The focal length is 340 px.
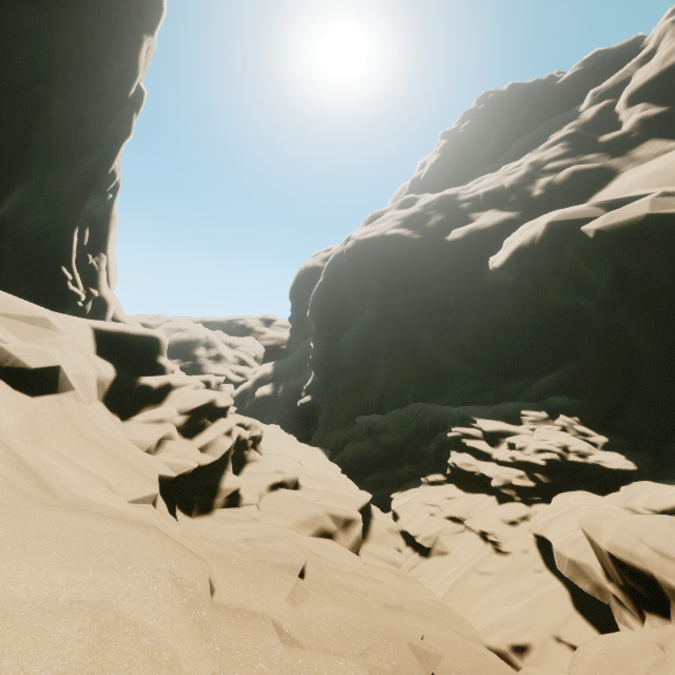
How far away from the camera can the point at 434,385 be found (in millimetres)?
29578

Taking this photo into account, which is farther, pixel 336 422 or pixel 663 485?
pixel 336 422

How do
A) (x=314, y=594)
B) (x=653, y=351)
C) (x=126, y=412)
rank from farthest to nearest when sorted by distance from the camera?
(x=653, y=351)
(x=126, y=412)
(x=314, y=594)

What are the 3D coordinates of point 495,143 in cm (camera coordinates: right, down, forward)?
(2680, -3290, 5738)

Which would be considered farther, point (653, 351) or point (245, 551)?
point (653, 351)

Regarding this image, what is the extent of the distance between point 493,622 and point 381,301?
98.7 feet

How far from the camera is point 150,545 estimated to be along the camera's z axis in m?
2.14

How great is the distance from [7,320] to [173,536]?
3850 millimetres

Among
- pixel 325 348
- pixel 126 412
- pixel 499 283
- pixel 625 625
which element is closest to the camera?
pixel 126 412

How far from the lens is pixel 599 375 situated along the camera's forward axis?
1839 centimetres

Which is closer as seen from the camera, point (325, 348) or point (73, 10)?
point (73, 10)

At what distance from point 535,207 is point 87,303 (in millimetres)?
37210

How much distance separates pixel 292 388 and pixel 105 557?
2704 inches

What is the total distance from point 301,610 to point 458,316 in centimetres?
2700

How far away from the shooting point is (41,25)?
10.8 metres

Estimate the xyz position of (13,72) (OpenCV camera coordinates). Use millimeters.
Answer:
(-10510, -8596, 10938)

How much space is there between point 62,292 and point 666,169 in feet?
128

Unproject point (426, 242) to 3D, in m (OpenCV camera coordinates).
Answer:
(9.69, -10.38, 36.69)

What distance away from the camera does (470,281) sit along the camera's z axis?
29828 mm

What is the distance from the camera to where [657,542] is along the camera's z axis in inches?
296

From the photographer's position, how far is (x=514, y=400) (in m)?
21.2

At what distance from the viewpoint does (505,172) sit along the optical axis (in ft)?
130

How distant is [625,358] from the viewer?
58.8 ft
